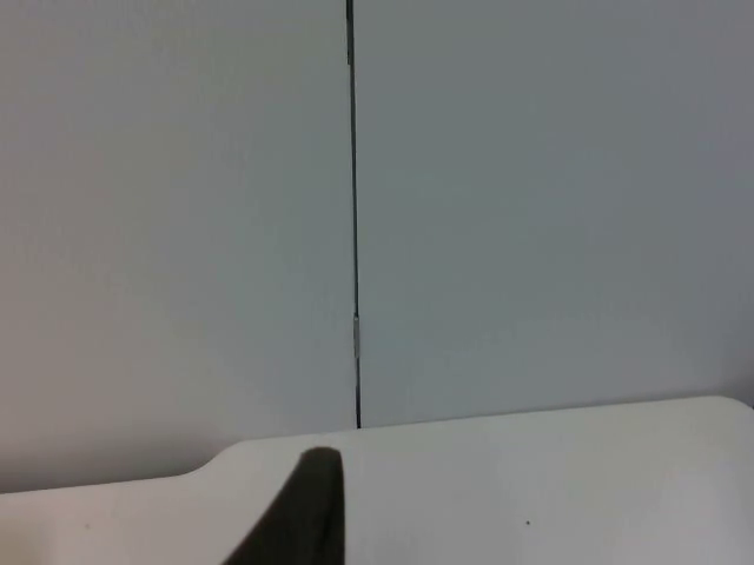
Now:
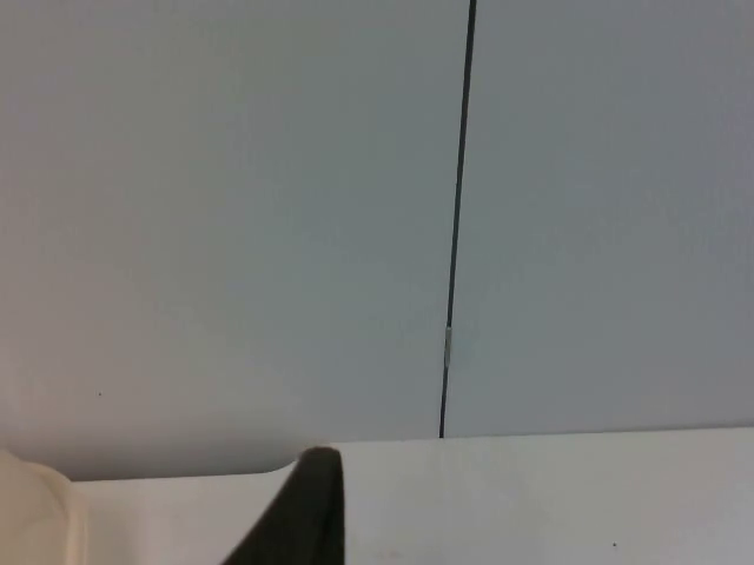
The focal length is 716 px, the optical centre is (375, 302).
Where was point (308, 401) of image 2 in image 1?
[219, 400]
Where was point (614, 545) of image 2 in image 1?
[525, 522]
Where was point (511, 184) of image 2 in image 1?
[405, 174]
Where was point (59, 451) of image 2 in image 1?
out of view
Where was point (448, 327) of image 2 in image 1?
[355, 318]
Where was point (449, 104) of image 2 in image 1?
[335, 96]
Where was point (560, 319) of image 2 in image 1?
[464, 305]
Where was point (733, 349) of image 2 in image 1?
[630, 326]
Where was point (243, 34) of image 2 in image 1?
[114, 28]
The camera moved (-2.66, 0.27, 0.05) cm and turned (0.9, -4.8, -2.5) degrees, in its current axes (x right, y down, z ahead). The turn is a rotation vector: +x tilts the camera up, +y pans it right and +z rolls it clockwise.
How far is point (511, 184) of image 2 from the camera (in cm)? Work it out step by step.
Same point in image 1: (405, 174)
Lens distortion: small
With the camera's turn undone = (405, 174) rotated by (-0.9, 4.8, 2.5) degrees = (471, 187)
Disparity in x = 471 - 511 = -40 px
Pixels from centre = 471 - 375 = 96 px
Depth = (focal length · move right - pixels from centre · move ahead) / disparity = (716 · (-2.66) - 96 · 0.05) / (-40) = (-1904.56 - 4.8) / (-40) = -1909.36 / (-40) = 47.7 cm
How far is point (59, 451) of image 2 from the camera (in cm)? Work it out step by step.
Same point in image 1: out of view, so can't triangulate
Depth by eye ≈ 64.9 cm
